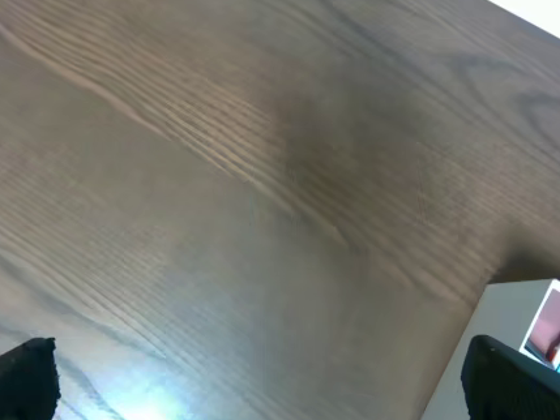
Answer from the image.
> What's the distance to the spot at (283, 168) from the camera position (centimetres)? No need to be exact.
44
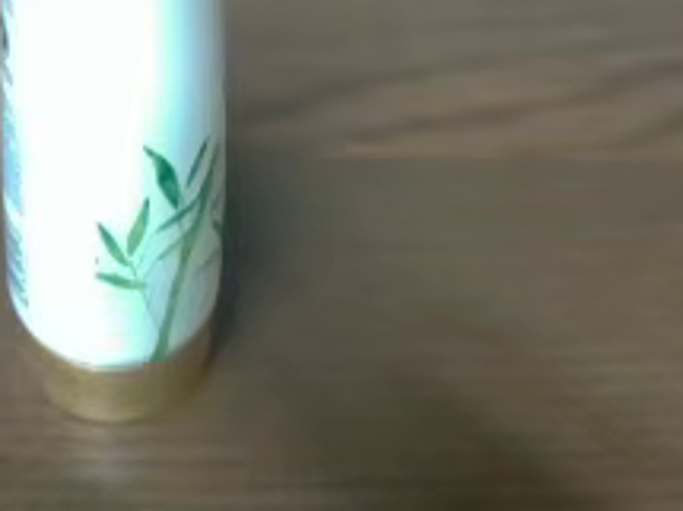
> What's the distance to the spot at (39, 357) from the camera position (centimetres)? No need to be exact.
23
